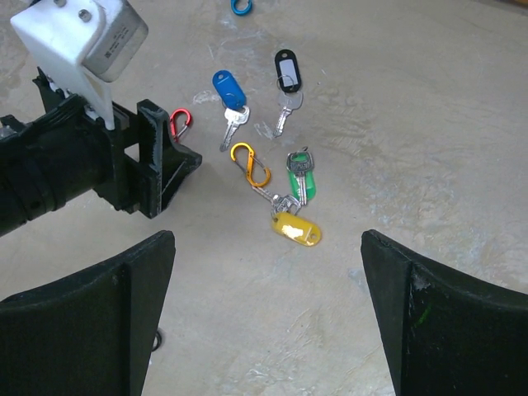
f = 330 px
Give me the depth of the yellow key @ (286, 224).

Roughly 31.2 cm from the viewpoint.

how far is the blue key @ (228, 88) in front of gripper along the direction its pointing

Still 22.3 cm.

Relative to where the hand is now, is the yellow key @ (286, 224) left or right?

Looks like right.

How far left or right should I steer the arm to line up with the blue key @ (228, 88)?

Estimate: 4.2 cm to the left.

